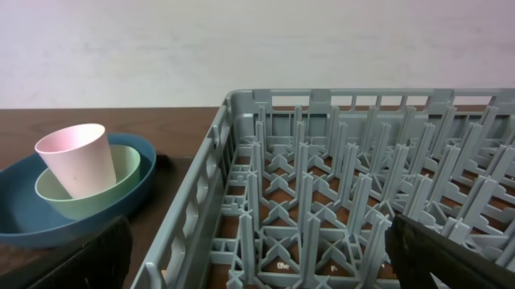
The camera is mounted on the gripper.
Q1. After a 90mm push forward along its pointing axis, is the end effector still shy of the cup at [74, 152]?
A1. yes

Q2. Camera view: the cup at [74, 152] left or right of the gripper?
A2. Pretty sure it's left.

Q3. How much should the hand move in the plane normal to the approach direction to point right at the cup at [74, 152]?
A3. It's 205mm left and 59mm down in the gripper's frame.

